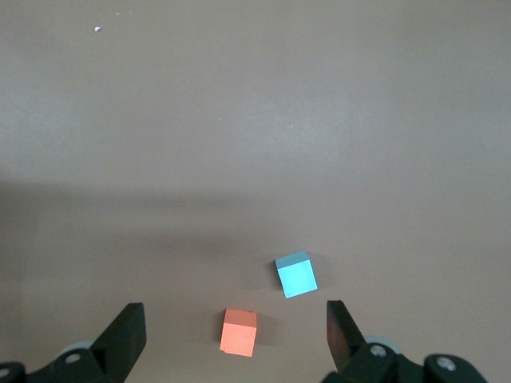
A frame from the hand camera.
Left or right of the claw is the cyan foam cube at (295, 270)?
right
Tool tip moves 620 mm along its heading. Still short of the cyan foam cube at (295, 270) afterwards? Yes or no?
no
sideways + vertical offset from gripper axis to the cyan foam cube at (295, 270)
84 mm to the right, 127 mm down
